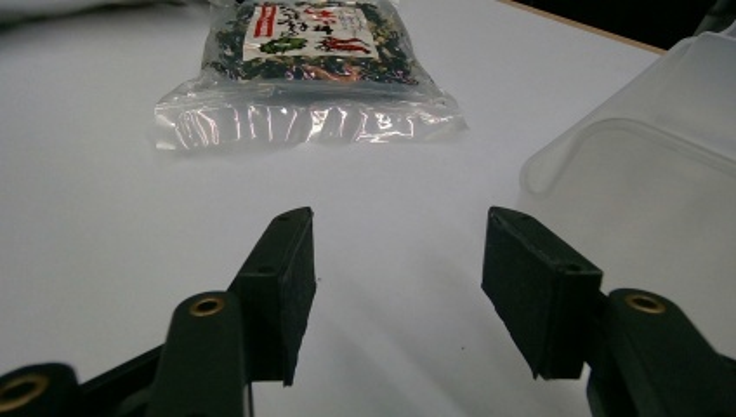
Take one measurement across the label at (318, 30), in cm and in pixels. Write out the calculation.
True size ≈ 9.6 cm
Edges: (246, 32), (368, 30)
Apparent size = √((368 − 246)² + (32 − 30)²) = 122 px
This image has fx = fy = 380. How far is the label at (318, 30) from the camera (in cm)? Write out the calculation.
Distance = focal length × true size ÷ apparent size = 380 × 9.6 ÷ 122 = 29.9 cm
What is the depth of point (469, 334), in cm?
15.2
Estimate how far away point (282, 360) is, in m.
0.074
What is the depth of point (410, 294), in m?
0.164
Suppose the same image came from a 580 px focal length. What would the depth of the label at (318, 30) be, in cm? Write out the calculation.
Distance = focal length × true size ÷ apparent size = 580 × 9.6 ÷ 122 = 45.6 cm
